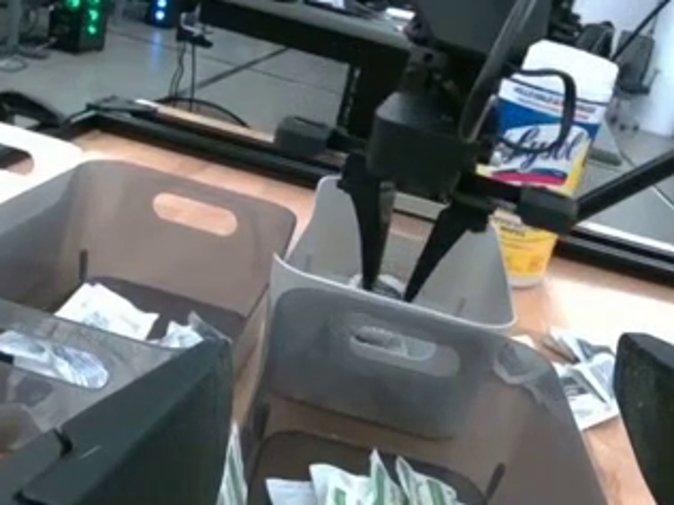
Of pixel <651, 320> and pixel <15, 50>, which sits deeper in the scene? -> I think pixel <15, 50>.
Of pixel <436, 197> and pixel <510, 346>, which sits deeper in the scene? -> I think pixel <436, 197>.
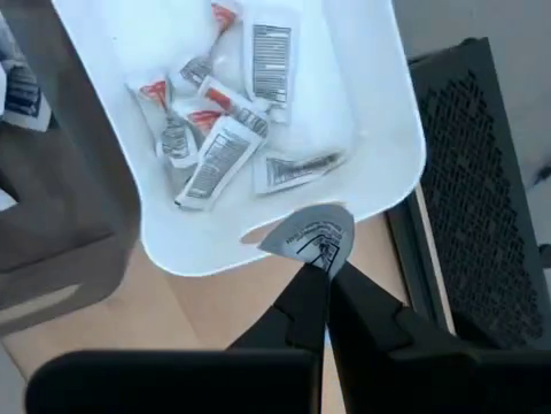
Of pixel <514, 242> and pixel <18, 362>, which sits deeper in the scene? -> I think pixel <514, 242>.
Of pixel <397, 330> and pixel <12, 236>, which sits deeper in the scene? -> I think pixel <12, 236>.
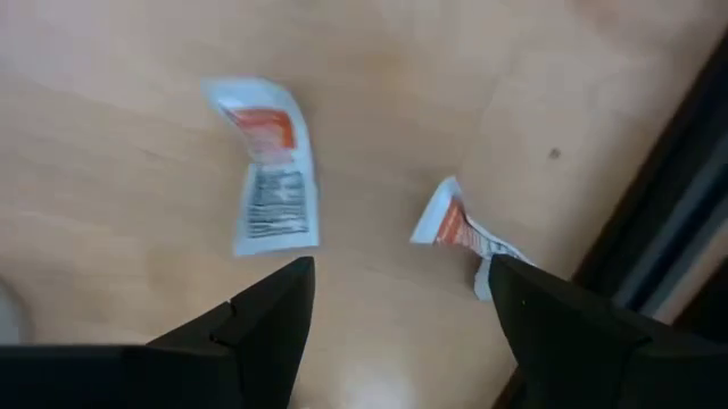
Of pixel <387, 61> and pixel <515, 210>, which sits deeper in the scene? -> I think pixel <515, 210>.
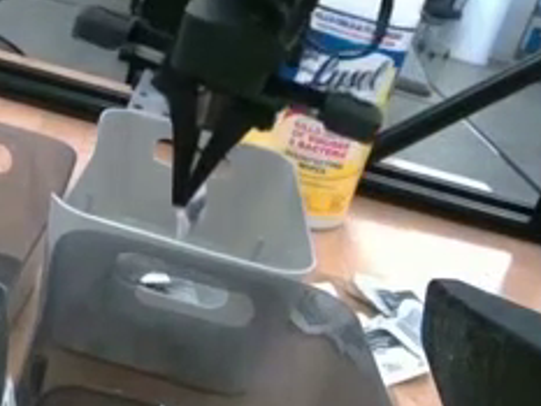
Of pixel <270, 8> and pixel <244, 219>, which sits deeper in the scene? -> I think pixel <244, 219>.
